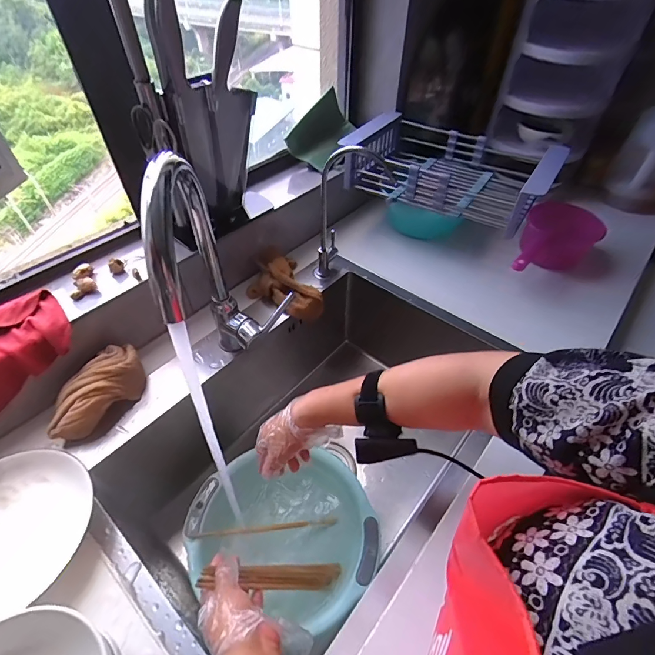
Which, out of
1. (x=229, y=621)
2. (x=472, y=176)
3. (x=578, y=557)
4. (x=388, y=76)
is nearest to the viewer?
(x=578, y=557)

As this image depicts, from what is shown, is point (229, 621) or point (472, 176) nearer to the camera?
point (229, 621)

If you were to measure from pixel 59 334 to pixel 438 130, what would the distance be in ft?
2.67

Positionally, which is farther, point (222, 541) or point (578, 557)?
point (222, 541)

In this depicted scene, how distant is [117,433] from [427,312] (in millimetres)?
531

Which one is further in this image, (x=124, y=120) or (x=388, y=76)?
(x=388, y=76)

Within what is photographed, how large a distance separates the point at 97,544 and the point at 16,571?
0.07 metres

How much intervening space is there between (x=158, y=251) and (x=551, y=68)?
34.20 inches

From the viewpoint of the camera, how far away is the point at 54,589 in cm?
39.3

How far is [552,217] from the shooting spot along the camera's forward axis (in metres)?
0.72

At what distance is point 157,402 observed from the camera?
0.56 metres

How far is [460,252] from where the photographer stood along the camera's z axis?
0.81 m

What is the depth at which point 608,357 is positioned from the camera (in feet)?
1.00

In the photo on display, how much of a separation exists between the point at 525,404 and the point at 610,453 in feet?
0.22

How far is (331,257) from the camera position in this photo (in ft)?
2.49

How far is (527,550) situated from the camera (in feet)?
0.83

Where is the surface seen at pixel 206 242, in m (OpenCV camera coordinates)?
(-0.156, -0.109, 0.484)

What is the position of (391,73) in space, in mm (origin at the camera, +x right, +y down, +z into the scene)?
(156, -616, 916)

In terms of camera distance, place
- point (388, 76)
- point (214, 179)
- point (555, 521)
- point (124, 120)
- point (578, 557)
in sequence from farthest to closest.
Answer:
point (388, 76), point (214, 179), point (124, 120), point (555, 521), point (578, 557)

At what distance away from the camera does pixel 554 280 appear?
2.564 ft

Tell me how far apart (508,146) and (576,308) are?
412 millimetres

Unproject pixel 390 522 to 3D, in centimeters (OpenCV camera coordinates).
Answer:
(11.2, 34.5, 66.9)

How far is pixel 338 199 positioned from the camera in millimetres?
816
